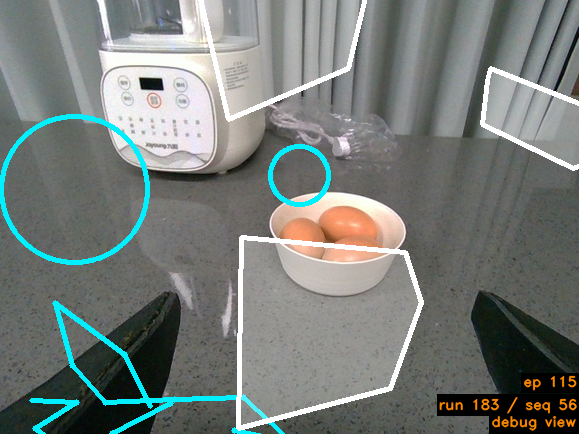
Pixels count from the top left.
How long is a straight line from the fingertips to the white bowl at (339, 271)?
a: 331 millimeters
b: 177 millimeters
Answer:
b
